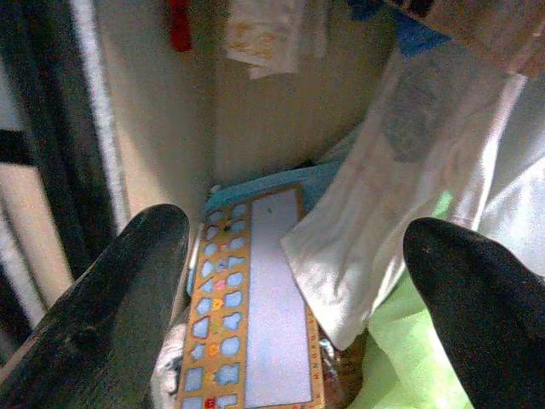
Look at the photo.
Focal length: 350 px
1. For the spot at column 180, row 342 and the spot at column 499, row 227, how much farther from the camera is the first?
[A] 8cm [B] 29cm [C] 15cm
[C]
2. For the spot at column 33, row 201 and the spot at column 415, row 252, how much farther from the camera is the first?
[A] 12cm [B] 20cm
[A]
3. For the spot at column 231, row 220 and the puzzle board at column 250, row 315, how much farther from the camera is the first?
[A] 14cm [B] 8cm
[A]
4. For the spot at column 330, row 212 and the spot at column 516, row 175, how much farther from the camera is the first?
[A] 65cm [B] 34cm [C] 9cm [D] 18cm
[D]
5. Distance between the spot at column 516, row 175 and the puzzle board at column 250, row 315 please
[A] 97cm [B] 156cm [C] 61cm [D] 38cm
[D]
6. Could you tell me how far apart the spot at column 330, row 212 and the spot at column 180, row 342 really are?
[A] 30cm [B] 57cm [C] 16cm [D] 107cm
[A]
